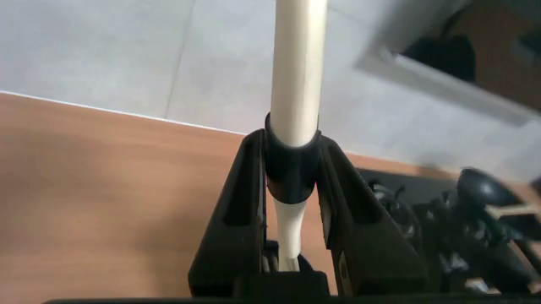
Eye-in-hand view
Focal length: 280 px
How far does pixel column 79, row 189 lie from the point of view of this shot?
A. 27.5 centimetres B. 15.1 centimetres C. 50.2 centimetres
C
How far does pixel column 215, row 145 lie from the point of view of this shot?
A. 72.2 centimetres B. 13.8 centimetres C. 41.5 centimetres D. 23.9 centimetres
A
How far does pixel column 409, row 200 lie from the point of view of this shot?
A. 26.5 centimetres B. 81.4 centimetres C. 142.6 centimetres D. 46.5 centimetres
B
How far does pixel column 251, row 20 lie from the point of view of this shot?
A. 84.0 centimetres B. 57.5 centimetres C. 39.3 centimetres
B
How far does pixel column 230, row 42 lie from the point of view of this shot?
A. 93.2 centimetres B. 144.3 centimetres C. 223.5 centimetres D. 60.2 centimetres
D
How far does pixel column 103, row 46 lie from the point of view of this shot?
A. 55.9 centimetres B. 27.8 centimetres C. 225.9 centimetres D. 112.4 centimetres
A
